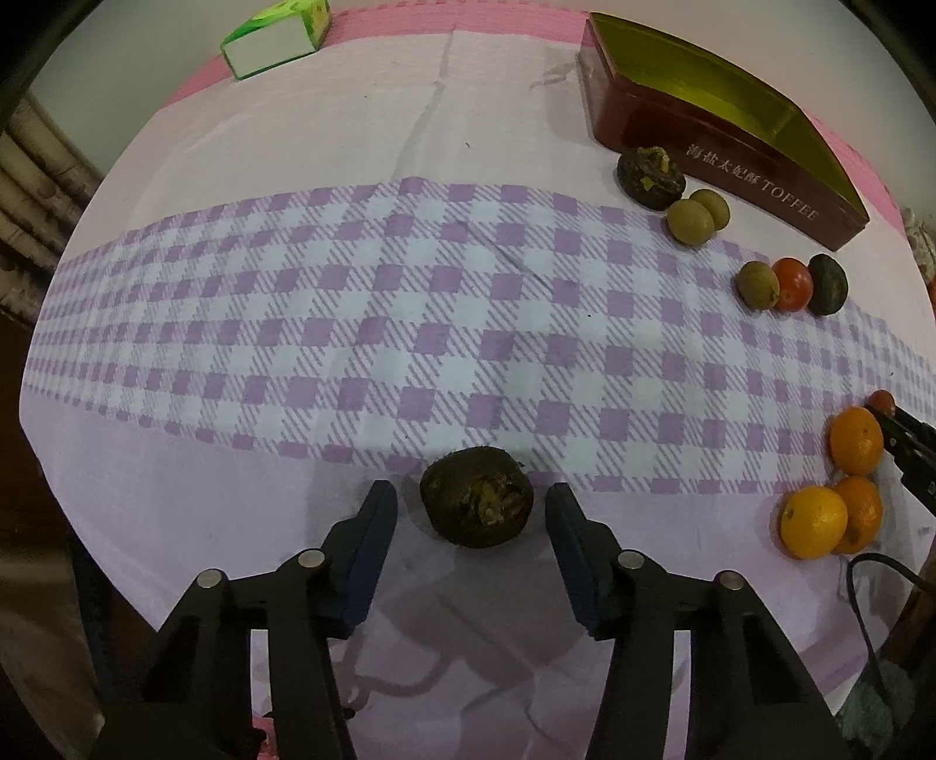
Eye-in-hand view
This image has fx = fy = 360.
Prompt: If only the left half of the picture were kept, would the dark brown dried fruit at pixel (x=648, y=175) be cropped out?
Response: yes

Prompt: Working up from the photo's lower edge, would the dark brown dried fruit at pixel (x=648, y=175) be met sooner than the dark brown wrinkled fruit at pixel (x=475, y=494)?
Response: no

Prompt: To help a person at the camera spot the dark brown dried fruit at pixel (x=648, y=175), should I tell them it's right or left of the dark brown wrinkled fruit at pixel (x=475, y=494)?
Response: right

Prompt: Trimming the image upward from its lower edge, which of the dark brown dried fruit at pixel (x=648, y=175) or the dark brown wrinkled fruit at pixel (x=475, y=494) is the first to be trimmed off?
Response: the dark brown wrinkled fruit

